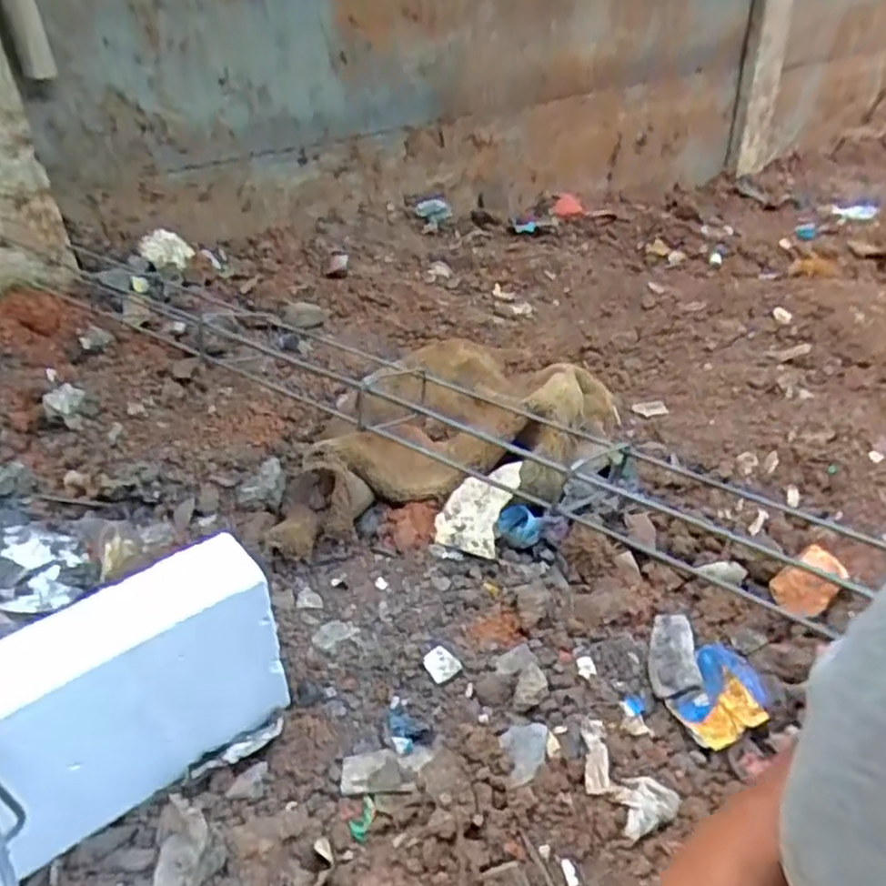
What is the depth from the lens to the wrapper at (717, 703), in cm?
70.9
